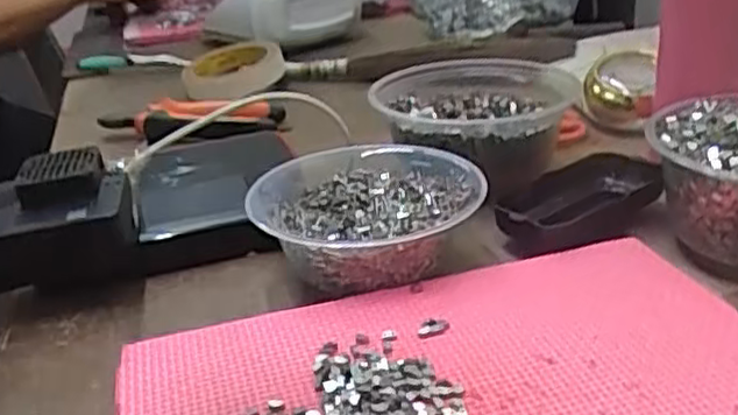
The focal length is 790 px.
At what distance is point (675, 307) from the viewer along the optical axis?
0.360 m

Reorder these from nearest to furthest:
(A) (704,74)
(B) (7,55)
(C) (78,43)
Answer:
(A) (704,74)
(C) (78,43)
(B) (7,55)

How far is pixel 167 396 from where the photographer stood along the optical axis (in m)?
0.327

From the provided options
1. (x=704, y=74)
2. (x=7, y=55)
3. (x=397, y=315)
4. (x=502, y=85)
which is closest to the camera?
(x=397, y=315)

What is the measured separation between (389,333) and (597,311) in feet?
0.312

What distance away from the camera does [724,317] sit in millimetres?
351

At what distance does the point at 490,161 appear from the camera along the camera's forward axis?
1.612 ft

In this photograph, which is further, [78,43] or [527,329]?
[78,43]

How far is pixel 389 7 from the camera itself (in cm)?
107.4

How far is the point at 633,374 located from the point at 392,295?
0.395ft

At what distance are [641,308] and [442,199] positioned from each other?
0.110 metres

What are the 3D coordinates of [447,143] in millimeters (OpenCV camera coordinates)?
(48, -39, 484)

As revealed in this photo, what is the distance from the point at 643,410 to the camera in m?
0.302

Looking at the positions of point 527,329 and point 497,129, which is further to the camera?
point 497,129

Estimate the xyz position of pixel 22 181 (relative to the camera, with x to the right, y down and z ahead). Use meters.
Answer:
(-0.180, -0.014, 0.410)

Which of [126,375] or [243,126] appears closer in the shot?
[126,375]

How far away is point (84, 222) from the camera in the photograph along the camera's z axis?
0.397 m

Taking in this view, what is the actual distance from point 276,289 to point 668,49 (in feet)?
0.926

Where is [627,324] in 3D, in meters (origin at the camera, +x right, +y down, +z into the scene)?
(0.114, 0.051, 0.347)

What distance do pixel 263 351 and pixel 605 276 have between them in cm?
17.0

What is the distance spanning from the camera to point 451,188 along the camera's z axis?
414 millimetres

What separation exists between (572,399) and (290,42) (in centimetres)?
69.4

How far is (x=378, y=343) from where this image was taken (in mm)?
346
